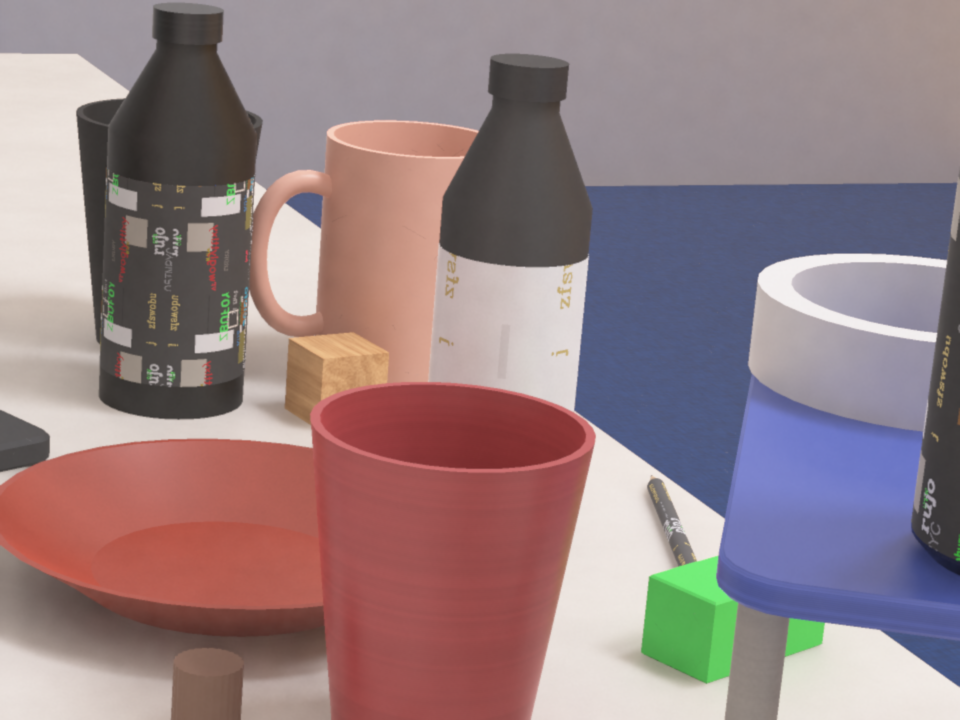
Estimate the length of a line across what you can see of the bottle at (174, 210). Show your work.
Real span ≈ 6.3 cm
Edges: (105, 208), (252, 214)
Span in the image = √((252 − 105)² + (214 − 208)²) = 147 px
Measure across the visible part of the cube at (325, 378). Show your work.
Real span ≈ 4.6 cm
Edges: (286, 382), (387, 373)
Span in the image = √((387 − 286)² + (382 − 373)²) = 101 px
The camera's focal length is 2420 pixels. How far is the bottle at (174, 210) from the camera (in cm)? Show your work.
Distance = focal length × real span ÷ span in the image = 2420 × 6.3 ÷ 147 = 103.7 cm
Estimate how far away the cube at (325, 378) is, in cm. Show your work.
Distance = focal length × real span ÷ span in the image = 2420 × 4.6 ÷ 101 = 110.2 cm
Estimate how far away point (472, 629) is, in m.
0.715
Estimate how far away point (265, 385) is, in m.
1.106
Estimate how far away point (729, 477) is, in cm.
326.3
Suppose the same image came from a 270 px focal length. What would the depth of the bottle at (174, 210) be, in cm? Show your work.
Distance = focal length × real span ÷ span in the image = 270 × 6.3 ÷ 147 = 11.6 cm
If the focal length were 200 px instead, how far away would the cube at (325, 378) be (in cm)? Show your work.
Distance = focal length × real span ÷ span in the image = 200 × 4.6 ÷ 101 = 9.1 cm
